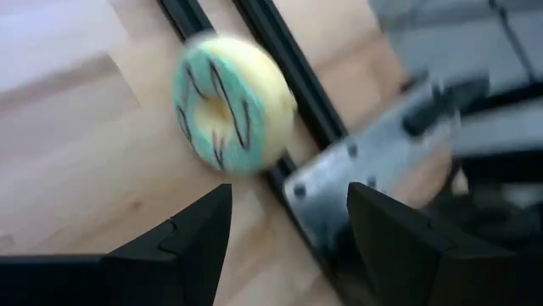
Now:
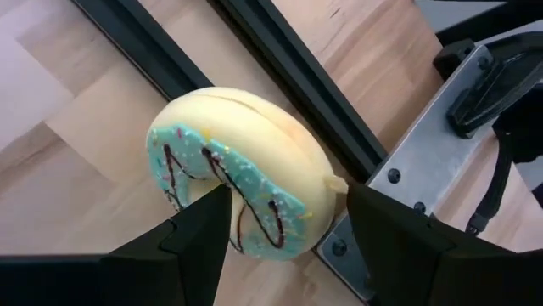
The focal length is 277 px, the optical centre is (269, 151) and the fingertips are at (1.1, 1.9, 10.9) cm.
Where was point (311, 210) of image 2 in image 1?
[270, 111]
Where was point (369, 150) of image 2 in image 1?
[333, 125]
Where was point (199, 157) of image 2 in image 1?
[206, 71]
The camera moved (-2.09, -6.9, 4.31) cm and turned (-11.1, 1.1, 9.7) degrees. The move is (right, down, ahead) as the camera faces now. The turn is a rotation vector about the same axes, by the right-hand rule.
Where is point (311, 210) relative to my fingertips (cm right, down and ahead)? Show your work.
Match in image 1: (270, 111)
Lens distortion: small
Without the rotation = (270, 111) rotated by (11.1, -1.1, -9.7) degrees = (253, 55)
Parallax in y = 55 − 210 = -155 px
Pixels from centre = 55 − 151 = -96 px
Depth = (focal length × move down − pixels from centre × move ahead) / parallax = (277 × (-6.9) − (-96) × 4.31) / (-155) = (-1911.3 − (-413.76)) / (-155) = -1497.54 / (-155) = 9.7 cm
Right of the camera = (x − centre x) × depth / focal length = (311 − 269) × 9.7 / 277 = 1.5 cm
Down from the camera = (y − centre y) × depth / focal length = (210 − 151) × 9.7 / 277 = 2.1 cm
Offset = (right, down, depth) − fingertips = (1.5, 2.1, 9.7) − (1.1, 1.9, 10.9) = (0.4, 0.2, -1.2) cm
Between the fingers? yes
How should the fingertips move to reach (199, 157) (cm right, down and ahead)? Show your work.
Match in image 1: (206, 71)
Lens distortion: small
Without the rotation = (206, 71) rotated by (11.1, -1.1, -9.7) degrees = (177, 22)
Parallax in y = 22 − 157 = -135 px
Pixels from centre = 22 − 151 = -129 px
Depth = (focal length × move down − pixels from centre × move ahead) / parallax = (277 × (-6.9) − (-129) × 4.31) / (-135) = (-1911.3 − (-555.99)) / (-135) = -1355.31 / (-135) = 10.0 cm
Right of the camera = (x − centre x) × depth / focal length = (199 − 269) × 10.0 / 277 = -2.5 cm
Down from the camera = (y − centre y) × depth / focal length = (157 − 151) × 10.0 / 277 = 0.2 cm
Offset = (right, down, depth) − fingertips = (-2.5, 0.2, 10.0) − (1.1, 1.9, 10.9) = (-3.6, -1.7, -0.9) cm
Between the fingers? no
